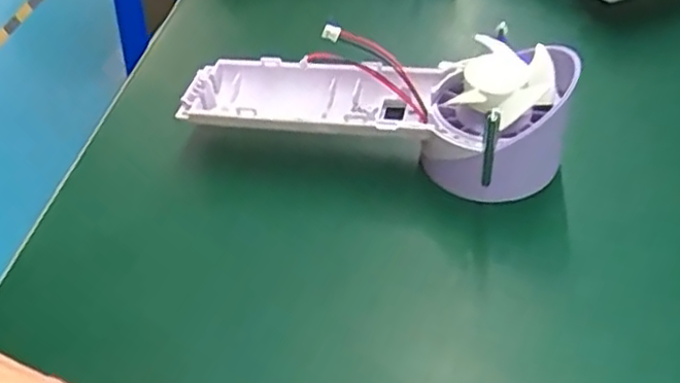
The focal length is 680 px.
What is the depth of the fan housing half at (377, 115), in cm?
31.6
